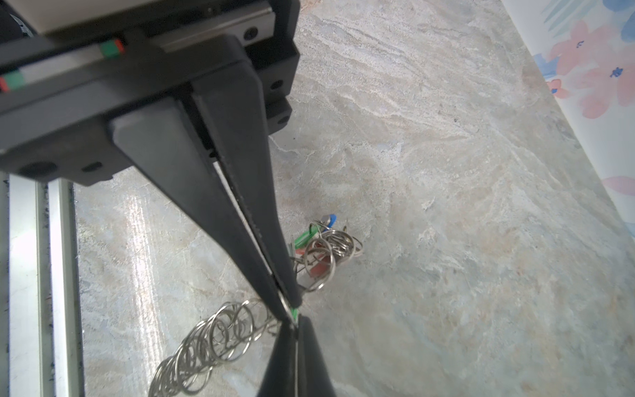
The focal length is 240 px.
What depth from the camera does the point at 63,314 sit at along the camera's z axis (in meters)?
0.19

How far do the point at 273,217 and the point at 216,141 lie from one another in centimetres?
2.9

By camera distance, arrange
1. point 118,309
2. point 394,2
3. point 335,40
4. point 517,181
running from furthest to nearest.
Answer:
1. point 394,2
2. point 517,181
3. point 335,40
4. point 118,309

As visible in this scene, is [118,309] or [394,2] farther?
[394,2]

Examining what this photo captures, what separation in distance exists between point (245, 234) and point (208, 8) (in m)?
0.07

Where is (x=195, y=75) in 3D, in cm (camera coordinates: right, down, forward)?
(-3.6, -3.4, 6.6)

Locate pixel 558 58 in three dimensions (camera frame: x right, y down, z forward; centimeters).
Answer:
(41.7, -22.9, 45.5)

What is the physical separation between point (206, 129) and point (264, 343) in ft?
0.70

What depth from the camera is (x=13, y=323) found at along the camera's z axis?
0.575 ft

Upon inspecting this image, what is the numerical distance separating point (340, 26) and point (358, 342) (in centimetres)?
39.2

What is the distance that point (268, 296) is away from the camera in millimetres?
84

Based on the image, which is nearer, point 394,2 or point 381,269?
point 381,269

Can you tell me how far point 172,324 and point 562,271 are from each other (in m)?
0.48

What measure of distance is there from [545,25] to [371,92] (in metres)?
0.38

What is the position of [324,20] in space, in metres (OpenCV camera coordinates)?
(0.009, -0.247, 0.349)

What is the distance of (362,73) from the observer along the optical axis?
1.124 ft

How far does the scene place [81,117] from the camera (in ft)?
0.18

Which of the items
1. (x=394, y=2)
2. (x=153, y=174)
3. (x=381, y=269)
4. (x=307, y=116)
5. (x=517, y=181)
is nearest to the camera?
(x=153, y=174)

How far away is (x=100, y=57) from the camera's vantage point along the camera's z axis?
0.197 ft

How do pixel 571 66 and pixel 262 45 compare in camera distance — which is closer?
pixel 262 45

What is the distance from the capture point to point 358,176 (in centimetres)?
29.9

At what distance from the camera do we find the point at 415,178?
1.056 ft

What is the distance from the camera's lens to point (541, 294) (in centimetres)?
33.0
